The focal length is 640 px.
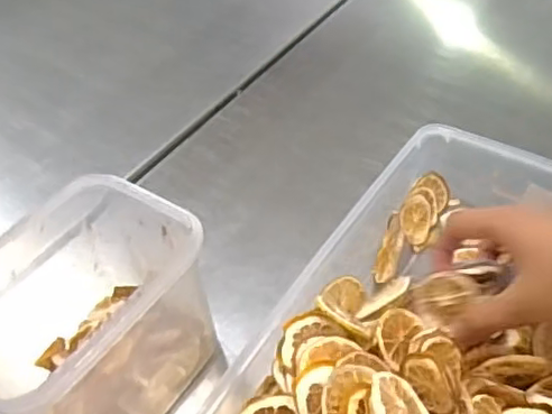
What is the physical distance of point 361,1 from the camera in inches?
27.48

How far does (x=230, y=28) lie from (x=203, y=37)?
0.097 ft

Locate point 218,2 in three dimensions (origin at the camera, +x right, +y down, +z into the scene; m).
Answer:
(-0.062, -0.225, 0.706)

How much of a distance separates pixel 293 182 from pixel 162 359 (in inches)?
7.64

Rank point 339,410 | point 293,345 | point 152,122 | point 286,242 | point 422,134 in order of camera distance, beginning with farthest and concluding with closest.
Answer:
1. point 152,122
2. point 286,242
3. point 422,134
4. point 293,345
5. point 339,410

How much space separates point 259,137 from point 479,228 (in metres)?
0.26

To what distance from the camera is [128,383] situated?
0.41 meters

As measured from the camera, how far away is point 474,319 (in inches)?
14.21

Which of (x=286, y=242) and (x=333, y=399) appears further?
(x=286, y=242)

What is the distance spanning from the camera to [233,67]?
2.145 feet

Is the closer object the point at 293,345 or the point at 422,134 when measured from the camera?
the point at 293,345

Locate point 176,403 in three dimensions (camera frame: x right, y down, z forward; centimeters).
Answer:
(-5.5, 11.5, 42.2)

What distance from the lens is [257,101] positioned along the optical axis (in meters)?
0.61

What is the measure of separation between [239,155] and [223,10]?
0.711 feet

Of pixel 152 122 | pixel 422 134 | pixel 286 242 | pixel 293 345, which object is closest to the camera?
pixel 293 345

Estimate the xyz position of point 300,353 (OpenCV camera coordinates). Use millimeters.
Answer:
(16, 79, 367)

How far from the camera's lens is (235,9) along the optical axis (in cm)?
70.0

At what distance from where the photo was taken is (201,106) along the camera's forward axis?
0.62 m

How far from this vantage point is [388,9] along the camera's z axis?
690 millimetres

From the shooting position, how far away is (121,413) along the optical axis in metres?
0.40

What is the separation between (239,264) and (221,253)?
0.02 meters

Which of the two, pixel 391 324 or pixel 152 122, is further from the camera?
pixel 152 122

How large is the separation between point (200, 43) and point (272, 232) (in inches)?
10.33
